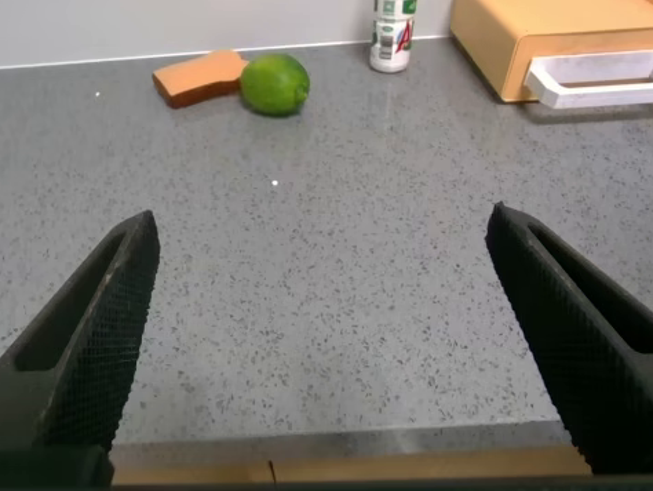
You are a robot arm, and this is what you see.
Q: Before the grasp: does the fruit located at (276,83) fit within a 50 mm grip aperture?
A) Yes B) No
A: B) No
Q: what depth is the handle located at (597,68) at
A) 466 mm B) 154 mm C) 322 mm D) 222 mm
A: A) 466 mm
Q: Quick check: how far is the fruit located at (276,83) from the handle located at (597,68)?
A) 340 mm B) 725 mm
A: A) 340 mm
